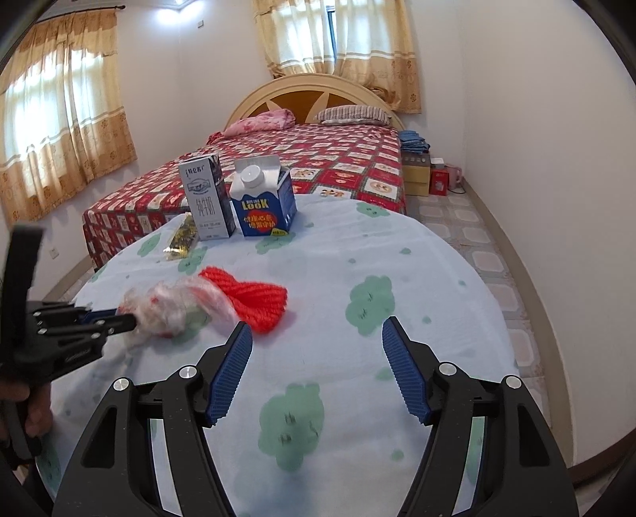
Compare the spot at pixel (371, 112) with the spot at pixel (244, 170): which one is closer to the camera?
The spot at pixel (244, 170).
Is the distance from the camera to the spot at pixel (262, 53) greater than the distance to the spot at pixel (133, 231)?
Yes.
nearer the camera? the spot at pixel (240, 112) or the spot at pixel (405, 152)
The spot at pixel (405, 152).
